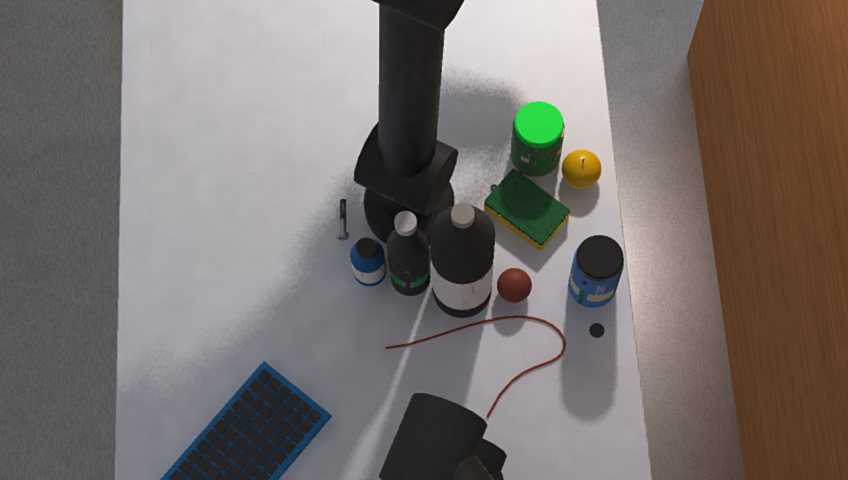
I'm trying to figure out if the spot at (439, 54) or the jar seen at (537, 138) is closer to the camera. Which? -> The spot at (439, 54).
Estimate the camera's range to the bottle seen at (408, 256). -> 2.01 m.
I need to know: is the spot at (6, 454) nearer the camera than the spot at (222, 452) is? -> No.
